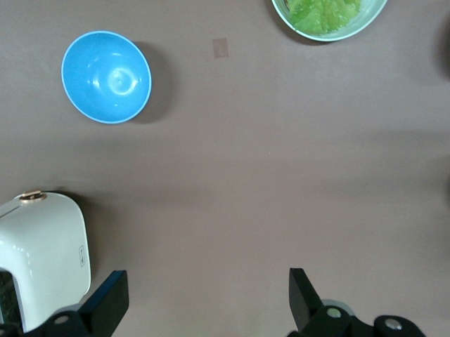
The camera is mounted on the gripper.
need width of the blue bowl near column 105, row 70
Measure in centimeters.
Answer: approximately 13.3 cm
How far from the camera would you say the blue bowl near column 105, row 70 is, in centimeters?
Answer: approximately 45.0 cm
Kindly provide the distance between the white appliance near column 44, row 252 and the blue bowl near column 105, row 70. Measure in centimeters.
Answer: approximately 30.4 cm
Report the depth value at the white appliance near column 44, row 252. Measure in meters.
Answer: approximately 0.412 m
